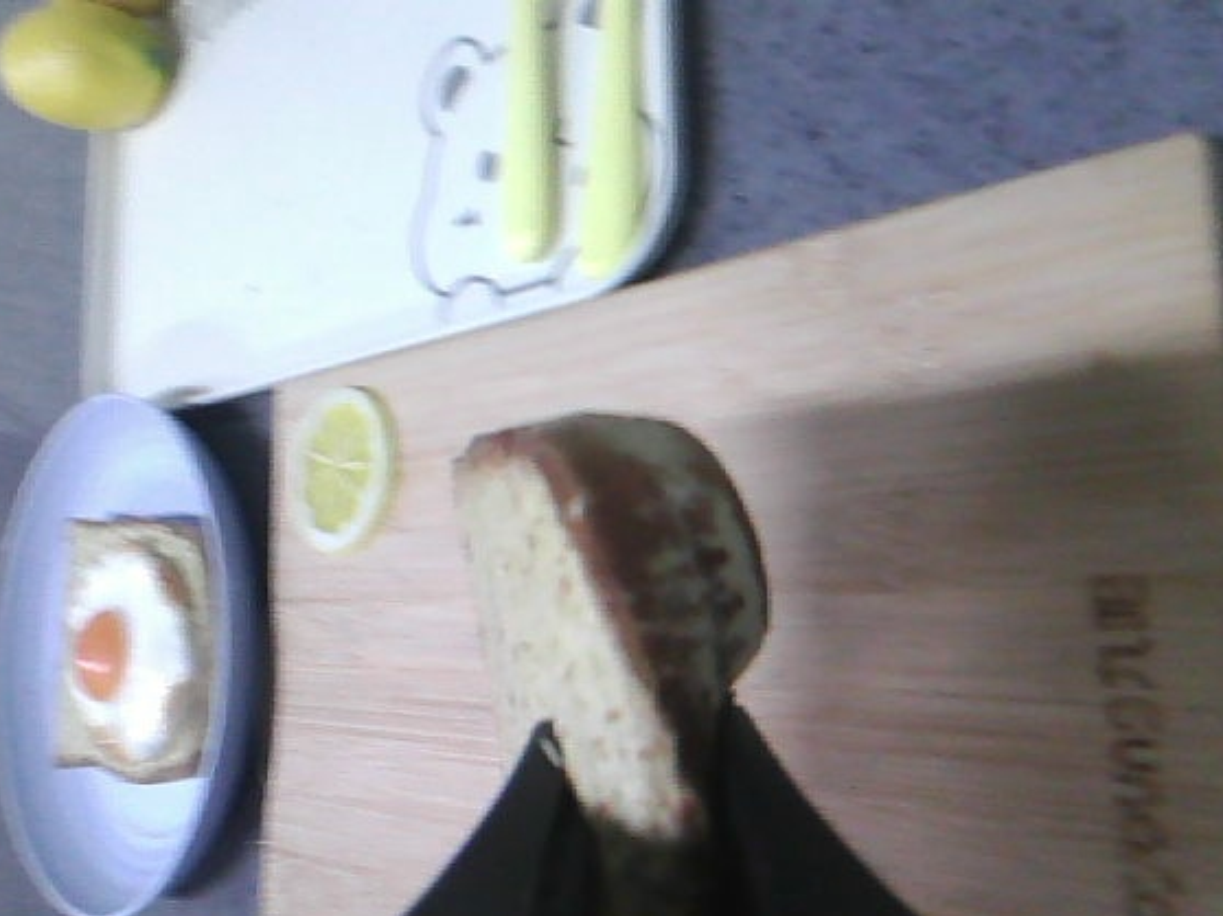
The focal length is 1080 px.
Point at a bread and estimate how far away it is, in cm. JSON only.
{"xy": [136, 568], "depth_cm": 44.7}
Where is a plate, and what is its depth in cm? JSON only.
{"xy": [101, 842], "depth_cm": 49.4}
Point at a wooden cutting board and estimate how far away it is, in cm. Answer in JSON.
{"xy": [969, 404], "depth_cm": 23.6}
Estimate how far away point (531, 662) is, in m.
0.12
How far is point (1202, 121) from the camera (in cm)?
22.7
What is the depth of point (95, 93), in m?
0.52
